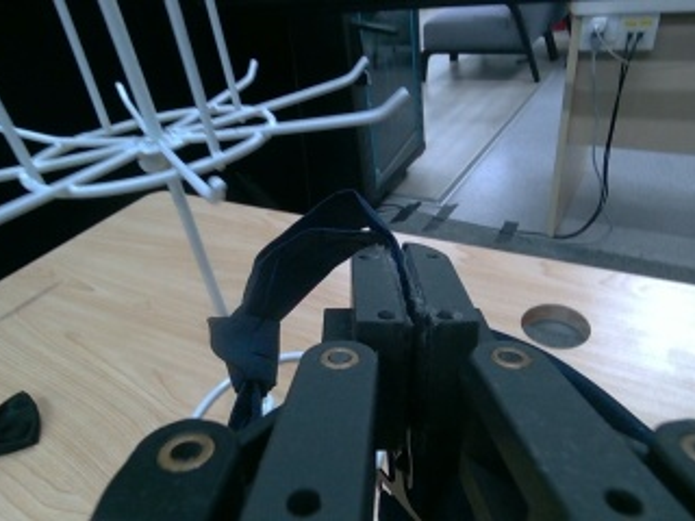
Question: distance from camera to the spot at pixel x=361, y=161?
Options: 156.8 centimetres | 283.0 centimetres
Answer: 156.8 centimetres

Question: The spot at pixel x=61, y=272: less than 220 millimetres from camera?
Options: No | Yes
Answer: No

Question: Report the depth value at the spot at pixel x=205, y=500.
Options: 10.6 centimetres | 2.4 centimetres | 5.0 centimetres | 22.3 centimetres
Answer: 5.0 centimetres

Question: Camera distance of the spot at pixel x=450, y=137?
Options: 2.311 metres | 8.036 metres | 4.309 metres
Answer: 2.311 metres

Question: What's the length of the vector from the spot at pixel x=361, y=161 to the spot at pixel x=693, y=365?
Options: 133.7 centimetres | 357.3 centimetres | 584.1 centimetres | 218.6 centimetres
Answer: 133.7 centimetres

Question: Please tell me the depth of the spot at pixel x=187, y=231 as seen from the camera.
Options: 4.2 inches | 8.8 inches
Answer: 8.8 inches

